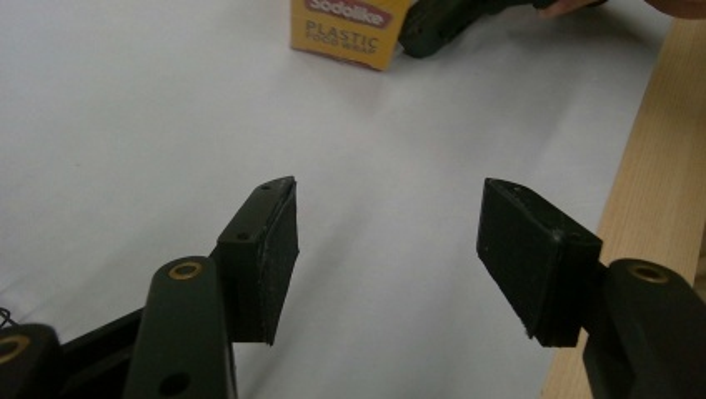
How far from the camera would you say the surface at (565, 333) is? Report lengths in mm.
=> 78
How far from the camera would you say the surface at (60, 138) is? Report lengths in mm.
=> 155
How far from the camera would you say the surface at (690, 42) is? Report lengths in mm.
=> 284
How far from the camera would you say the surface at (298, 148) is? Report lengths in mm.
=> 173
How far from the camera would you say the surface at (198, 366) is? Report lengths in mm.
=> 49
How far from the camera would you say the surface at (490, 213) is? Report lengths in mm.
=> 99
